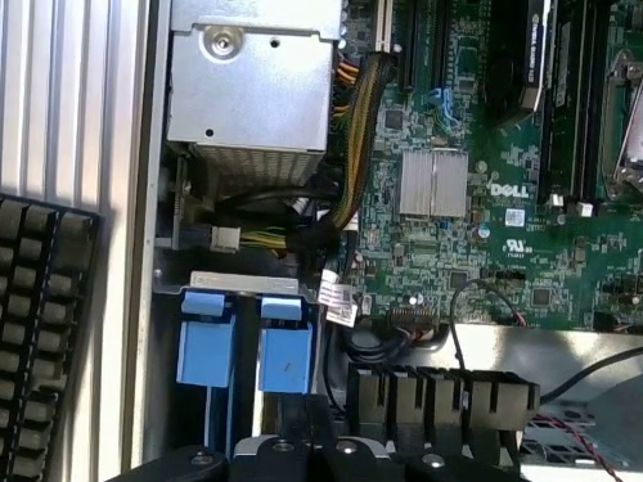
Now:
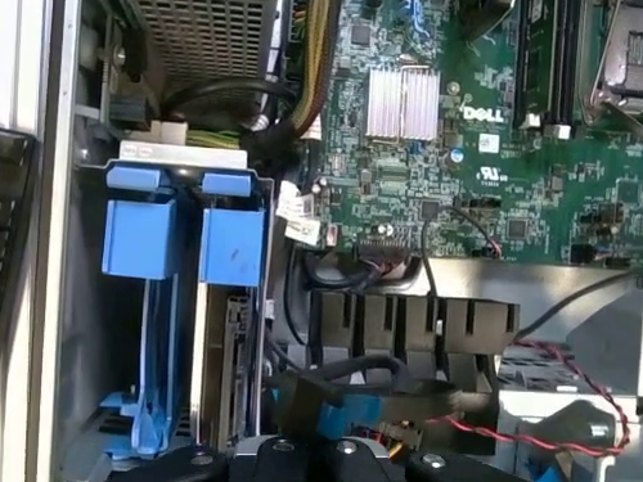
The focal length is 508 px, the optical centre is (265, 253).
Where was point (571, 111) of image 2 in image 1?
[594, 188]
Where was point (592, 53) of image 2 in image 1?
[615, 131]
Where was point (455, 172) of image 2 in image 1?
[483, 245]
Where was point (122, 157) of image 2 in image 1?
[193, 284]
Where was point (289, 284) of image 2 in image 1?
[329, 347]
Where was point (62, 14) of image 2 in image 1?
[145, 178]
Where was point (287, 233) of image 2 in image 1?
[328, 317]
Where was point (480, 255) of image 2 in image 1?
[505, 323]
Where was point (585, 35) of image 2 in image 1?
[609, 114]
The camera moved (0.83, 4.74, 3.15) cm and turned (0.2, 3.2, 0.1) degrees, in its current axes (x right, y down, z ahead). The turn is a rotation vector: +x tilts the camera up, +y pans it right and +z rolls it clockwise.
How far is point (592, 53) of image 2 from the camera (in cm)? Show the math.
Match in image 1: (615, 131)
Lens distortion: small
Without the rotation = (615, 131) rotated by (-0.2, -3.2, -0.1) degrees = (574, 137)
Disparity in y = 137 - 53 = 84 px
Pixels from centre = 137 - 253 = -116 px
Depth = (focal length * move down - pixels from centre * move ahead) / disparity = (508 * 4.74 - (-116) * 3.15) / 84 = (2407.92 - (-365.4)) / 84 = 2773.32 / 84 = 33.0 cm
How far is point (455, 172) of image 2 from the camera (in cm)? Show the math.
Match in image 1: (483, 245)
Lens distortion: small
Without the rotation = (483, 245) rotated by (-0.2, -3.2, -0.1) degrees = (450, 247)
Disparity in y = 247 - 172 = 75 px
Pixels from centre = 247 - 253 = -6 px
Depth = (focal length * move down - pixels from centre * move ahead) / disparity = (508 * 4.74 - (-6) * 3.15) / 75 = (2407.92 - (-18.9)) / 75 = 2426.82 / 75 = 32.4 cm
